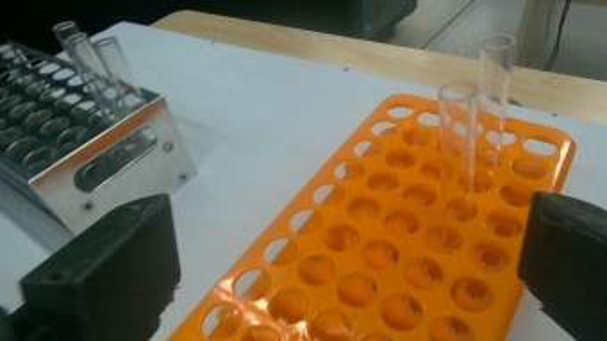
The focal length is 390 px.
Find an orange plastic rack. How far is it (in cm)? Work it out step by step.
Location: (343, 334)
Endpoints: (258, 239), (506, 331)
Apparent span = sqrt((506 - 258)**2 + (331 - 239)**2) = 265 px
True span ~ 12.2 cm
Distance = focal length * true span / apparent span = 390 * 12.2 / 265 = 18.0 cm
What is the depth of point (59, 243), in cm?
28.9
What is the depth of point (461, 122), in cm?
16.0
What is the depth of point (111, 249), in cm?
6.9
